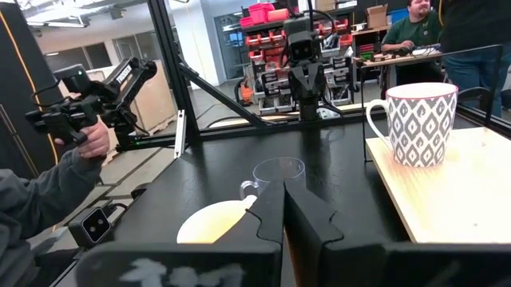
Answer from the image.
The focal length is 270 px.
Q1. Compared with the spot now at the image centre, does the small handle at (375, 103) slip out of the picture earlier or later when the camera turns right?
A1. later

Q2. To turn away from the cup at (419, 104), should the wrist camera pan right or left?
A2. left

